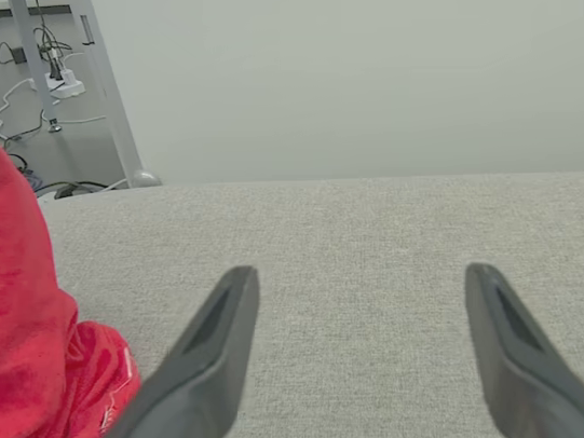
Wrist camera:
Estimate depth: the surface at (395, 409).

25.0 cm

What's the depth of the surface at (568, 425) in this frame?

6.5 cm

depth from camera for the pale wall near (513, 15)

58.0 cm

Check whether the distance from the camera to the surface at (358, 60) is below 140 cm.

yep

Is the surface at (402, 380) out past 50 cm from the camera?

nope

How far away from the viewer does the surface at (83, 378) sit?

26.9 cm

